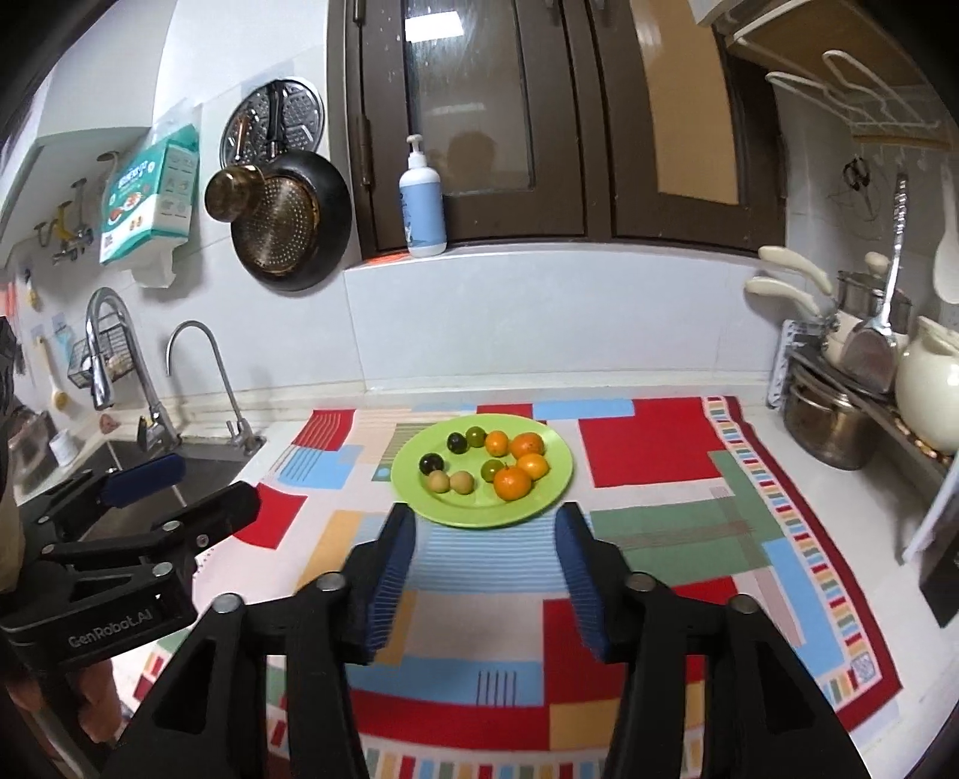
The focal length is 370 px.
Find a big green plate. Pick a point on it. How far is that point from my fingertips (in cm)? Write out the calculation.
Where the fingertips would meet: at (488, 513), depth ≈ 12.9 cm
Big green plate: at (480, 509), depth ≈ 38.1 cm
Forward = object depth - fingertip depth = 38.1 - 12.9 = 25.2 cm
Right of the fingertips ≈ -0.5 cm
Down from the fingertips ≈ 6.6 cm
Distance = √(forward² + right² + down²) = √(25.2² + (-0.5)² + 6.6²) = 26.1 cm
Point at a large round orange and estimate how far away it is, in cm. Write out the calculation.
Pixel: (510, 482)
Opposite edges: (495, 491), (528, 475)
Apparent size = √((528 - 495)² + (491 - 475)²) = 37 px
Actual size ≈ 3.9 cm
Distance = focal length × actual size / apparent size = 370 × 3.9 / 37 = 39.0 cm
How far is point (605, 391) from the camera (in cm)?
54.6
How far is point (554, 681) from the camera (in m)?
0.22
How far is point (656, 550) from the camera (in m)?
0.32
